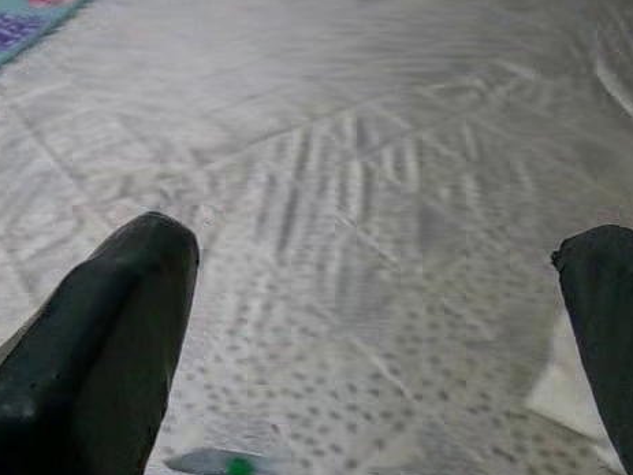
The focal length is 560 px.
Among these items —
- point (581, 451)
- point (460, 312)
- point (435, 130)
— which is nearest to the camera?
point (581, 451)

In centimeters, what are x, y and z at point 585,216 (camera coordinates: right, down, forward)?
(30.6, -2.3, 62.4)

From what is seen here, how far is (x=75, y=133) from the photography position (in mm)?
723

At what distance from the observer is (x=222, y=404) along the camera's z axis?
0.45 m

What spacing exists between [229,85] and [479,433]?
589 millimetres

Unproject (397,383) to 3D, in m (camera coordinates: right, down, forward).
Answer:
(0.067, 0.122, 0.466)

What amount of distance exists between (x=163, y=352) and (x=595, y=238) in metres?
0.07

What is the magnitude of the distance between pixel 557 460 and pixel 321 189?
0.36 metres

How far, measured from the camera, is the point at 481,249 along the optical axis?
581mm

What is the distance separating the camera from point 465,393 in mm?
461

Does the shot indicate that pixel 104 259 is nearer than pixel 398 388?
Yes

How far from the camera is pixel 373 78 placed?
834 mm

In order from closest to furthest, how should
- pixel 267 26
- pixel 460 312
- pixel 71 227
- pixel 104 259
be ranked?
pixel 104 259, pixel 460 312, pixel 71 227, pixel 267 26

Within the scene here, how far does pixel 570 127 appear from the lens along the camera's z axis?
754mm

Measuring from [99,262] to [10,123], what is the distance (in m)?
0.77

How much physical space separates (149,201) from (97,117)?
0.20m

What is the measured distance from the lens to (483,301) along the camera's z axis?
1.741ft

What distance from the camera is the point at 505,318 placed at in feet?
1.70

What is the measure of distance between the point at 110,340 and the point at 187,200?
0.58 metres

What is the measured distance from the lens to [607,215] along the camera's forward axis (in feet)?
2.06

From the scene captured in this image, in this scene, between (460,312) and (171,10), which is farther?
(171,10)

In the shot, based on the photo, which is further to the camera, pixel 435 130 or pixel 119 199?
pixel 435 130

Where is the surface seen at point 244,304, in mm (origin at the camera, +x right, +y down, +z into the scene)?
(-68, 62, 523)
